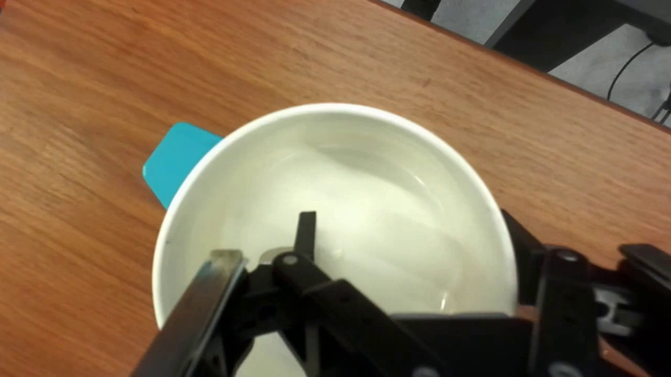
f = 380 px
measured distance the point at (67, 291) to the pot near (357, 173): 173 mm.
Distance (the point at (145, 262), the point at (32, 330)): 77 mm.
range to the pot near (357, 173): 181 mm.
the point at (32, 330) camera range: 214 mm.
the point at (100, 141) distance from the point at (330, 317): 185 mm.
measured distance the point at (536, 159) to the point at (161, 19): 207 mm.
